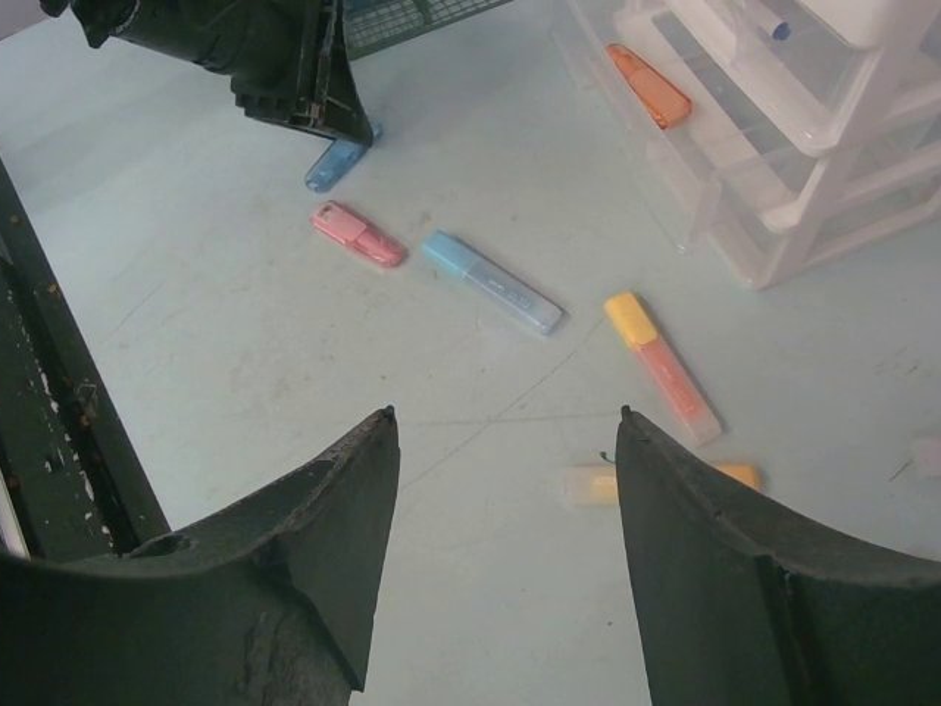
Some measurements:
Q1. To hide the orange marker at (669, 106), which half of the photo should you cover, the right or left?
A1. right

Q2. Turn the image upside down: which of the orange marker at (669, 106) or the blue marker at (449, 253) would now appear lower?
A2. the orange marker

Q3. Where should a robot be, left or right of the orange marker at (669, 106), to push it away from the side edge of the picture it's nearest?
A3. right

